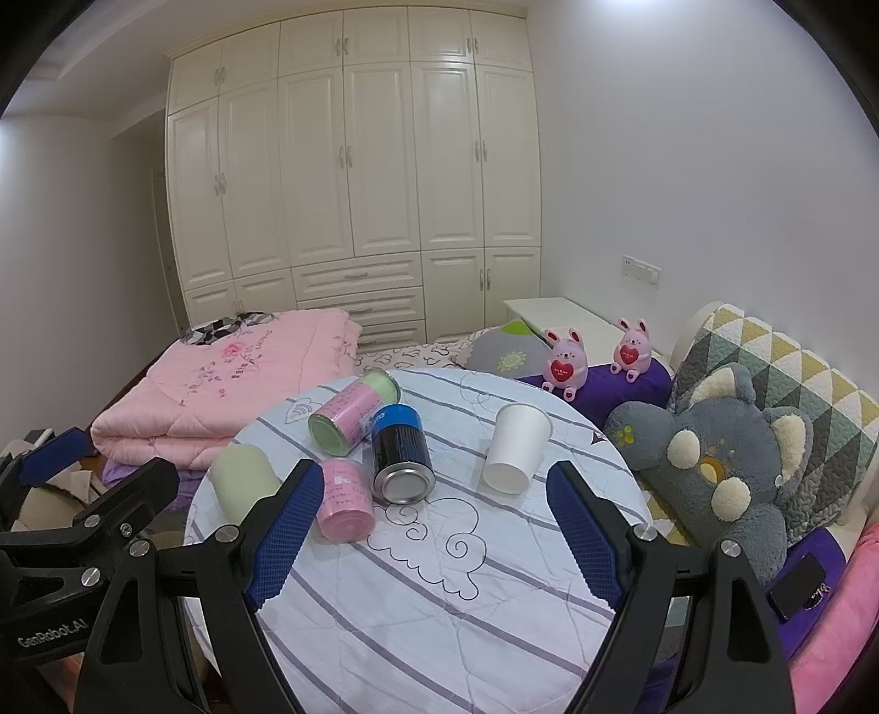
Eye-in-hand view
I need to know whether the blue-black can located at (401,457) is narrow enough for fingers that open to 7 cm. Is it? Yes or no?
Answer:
yes
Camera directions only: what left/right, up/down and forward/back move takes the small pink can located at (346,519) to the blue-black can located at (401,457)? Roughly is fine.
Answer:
right 5 cm, then up 5 cm, then forward 5 cm
